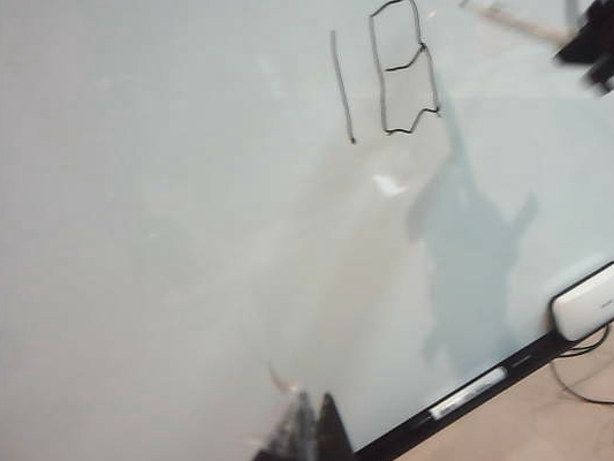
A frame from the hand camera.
[INFO] the whiteboard at pixel <196, 233> lateral offset from jaws: 15.1 cm left
[INFO] forward reach from fingertips to the whiteboard at pixel <196, 233>: 34.9 cm
